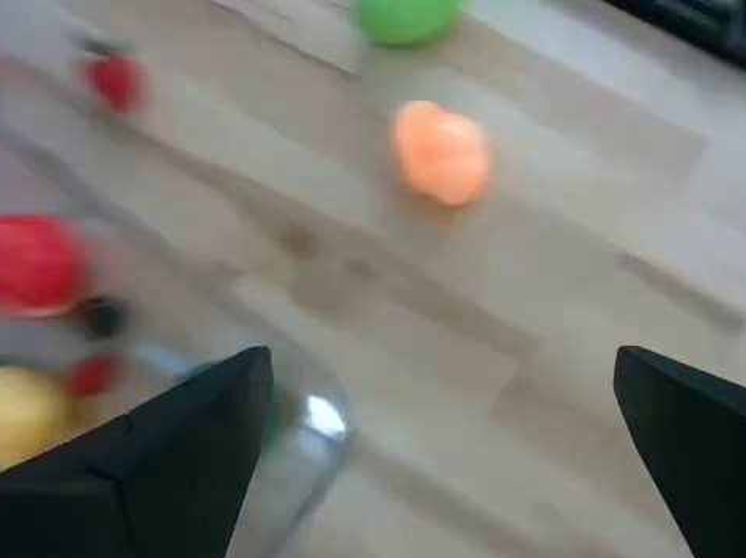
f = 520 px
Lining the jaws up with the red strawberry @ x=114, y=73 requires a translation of 19.4 centimetres to the left and 6.6 centimetres up.
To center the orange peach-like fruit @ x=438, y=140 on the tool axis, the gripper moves 0.5 centimetres to the right and 2.9 centimetres up.
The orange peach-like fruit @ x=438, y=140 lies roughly 19.8 centimetres from the fingertips.
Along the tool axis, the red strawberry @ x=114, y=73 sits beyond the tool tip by 24.3 centimetres.
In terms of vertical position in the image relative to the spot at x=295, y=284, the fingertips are further down.
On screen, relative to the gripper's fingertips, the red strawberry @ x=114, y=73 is higher.
